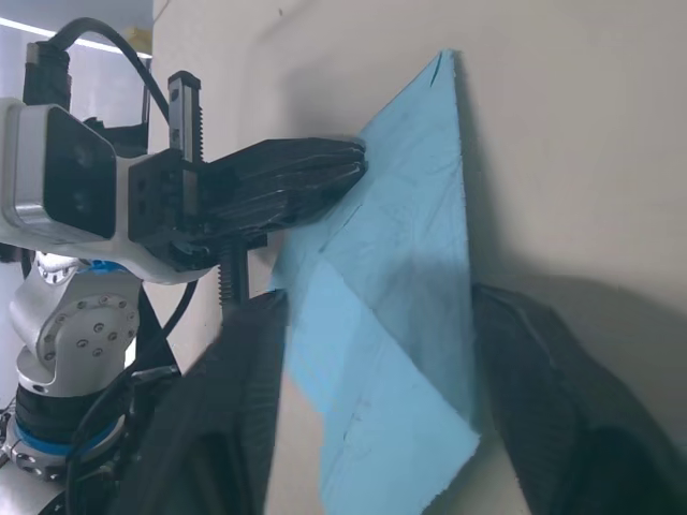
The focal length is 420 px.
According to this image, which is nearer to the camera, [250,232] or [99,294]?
[250,232]

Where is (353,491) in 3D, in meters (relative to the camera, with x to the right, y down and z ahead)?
(0.003, 0.070, 0.123)

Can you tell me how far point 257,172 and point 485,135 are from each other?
0.087 m

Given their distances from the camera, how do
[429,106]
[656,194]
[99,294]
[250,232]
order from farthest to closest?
[99,294] > [250,232] > [429,106] > [656,194]

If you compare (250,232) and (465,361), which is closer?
(465,361)

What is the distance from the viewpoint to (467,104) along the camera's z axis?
11.3cm

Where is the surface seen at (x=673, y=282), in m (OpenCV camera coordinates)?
(0.062, 0.005, 0.077)

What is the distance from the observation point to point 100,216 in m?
0.155

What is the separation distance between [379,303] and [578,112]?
6.8 centimetres

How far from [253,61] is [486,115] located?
7.34 inches

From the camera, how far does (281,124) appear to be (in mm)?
219

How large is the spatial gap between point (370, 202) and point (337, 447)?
0.082 metres

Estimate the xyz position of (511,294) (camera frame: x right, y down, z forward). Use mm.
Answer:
(33, 8, 82)

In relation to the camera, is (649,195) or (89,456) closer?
(649,195)

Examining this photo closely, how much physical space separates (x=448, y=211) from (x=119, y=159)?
0.135m

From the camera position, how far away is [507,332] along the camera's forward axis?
3.06 inches

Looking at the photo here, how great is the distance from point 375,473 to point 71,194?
0.432 ft

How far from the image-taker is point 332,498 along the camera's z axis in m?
0.133

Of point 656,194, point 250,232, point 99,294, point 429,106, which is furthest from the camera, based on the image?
point 99,294

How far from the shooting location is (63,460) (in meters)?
0.271

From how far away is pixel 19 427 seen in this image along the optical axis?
265 millimetres

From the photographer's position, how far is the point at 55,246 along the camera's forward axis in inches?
6.02

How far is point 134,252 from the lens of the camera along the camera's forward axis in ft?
0.571
